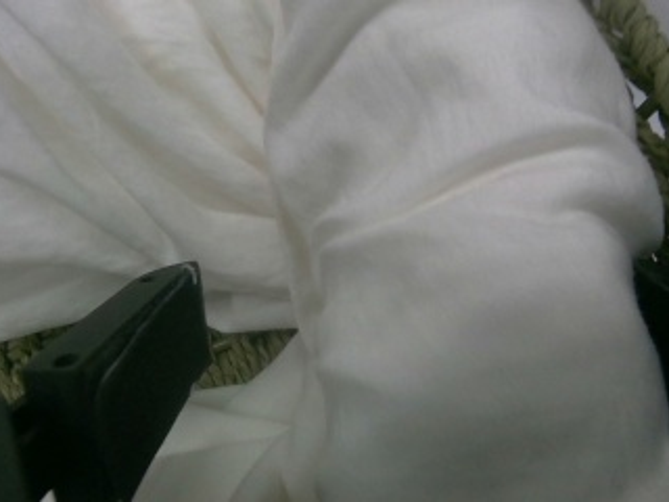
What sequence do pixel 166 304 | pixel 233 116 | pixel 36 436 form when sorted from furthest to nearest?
pixel 233 116 > pixel 166 304 > pixel 36 436

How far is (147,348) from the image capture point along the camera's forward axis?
2.94 inches

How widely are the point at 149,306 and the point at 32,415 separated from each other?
0.074 feet

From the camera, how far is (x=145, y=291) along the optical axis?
0.270 feet

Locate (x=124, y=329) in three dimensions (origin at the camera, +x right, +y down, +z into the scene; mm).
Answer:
(-32, 12, 71)

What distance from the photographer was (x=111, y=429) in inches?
2.56

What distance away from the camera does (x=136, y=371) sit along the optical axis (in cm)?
7.1

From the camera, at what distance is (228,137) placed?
0.115 m

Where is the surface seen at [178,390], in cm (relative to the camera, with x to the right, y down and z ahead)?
(-2.8, 2.6, 8.5)

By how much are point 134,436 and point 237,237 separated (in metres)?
0.055

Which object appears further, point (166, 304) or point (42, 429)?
point (166, 304)

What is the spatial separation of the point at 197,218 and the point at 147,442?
56mm

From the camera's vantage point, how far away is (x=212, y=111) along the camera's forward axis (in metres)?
0.116

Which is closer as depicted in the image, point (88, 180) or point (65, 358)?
point (65, 358)

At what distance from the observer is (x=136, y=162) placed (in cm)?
11.8

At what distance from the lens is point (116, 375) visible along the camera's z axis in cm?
6.6

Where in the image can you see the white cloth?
(465, 283)
